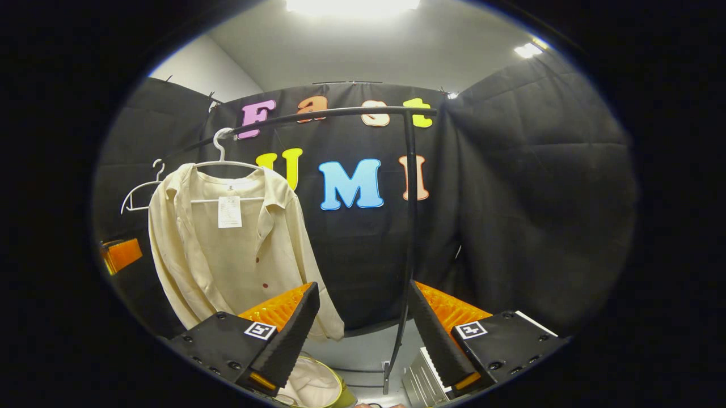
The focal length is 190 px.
In the actual world, the spot at pixel <374, 205> is how far from the spot at pixel <278, 97>? Measure in centimetres. Answer in JSON. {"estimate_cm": 115.4}
From where the camera stands, is the spot at pixel <215, 182> or the spot at pixel <374, 205> closer? Answer in JSON. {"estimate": "spot at pixel <215, 182>"}
Estimate the true distance between the spot at pixel <349, 216> and the spot at pixel <215, 182>. Measure in centimetres. Answer in JSON. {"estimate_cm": 79.7}
